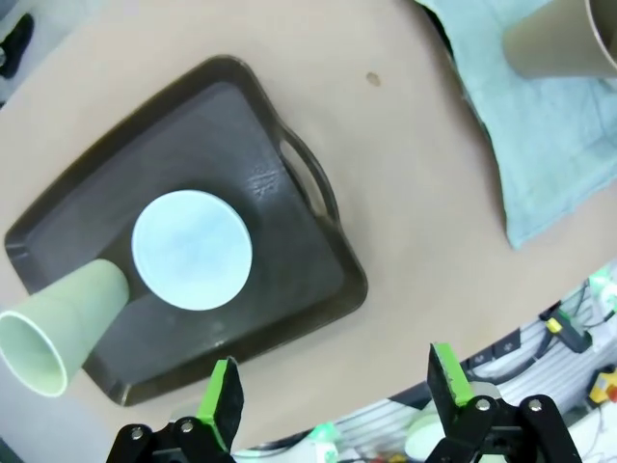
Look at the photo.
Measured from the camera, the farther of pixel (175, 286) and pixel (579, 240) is pixel (579, 240).
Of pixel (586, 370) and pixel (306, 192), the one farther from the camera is pixel (586, 370).
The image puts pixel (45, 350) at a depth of 26.7 cm.
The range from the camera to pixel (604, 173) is 31.7 cm.
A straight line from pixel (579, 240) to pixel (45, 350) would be 64.6 cm long.
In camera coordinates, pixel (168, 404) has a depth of 43.9 cm.
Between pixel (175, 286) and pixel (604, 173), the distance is 51.1 cm.
